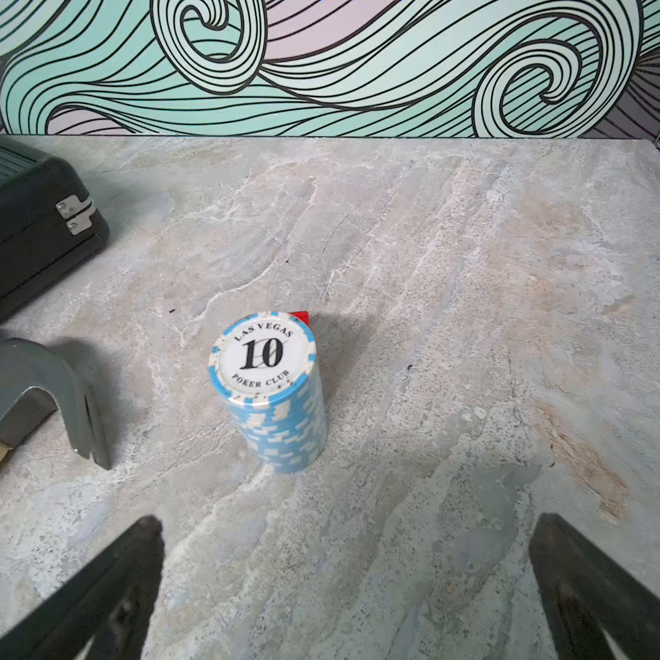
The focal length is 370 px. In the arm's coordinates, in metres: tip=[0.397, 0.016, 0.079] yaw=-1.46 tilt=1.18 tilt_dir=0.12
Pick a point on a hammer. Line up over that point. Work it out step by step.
Hammer: pixel (21, 381)
Where the gripper would land: (343, 590)
Offset right in the picture ≈ -0.169 m
Offset up in the picture ≈ 0.080 m
Picture right, in the arm's axes = (cos(yaw), sin(yaw)) = (cos(-1.46), sin(-1.46)) = (0.111, -0.994)
Picture up, in the arm's axes = (-sin(yaw), cos(yaw)) = (0.994, 0.111)
Move = offset right × picture right + offset up × picture up = -0.169 × (0.111, -0.994) + 0.080 × (0.994, 0.111) = (0.061, 0.177) m
New position = tip + move = (0.397, 0.016) + (0.061, 0.177) = (0.458, 0.193) m
Length of the move = √(0.061² + 0.177²) = 0.187 m
Already lined up (within 0.02 m)? 0.187 ≥ 0.02, so no
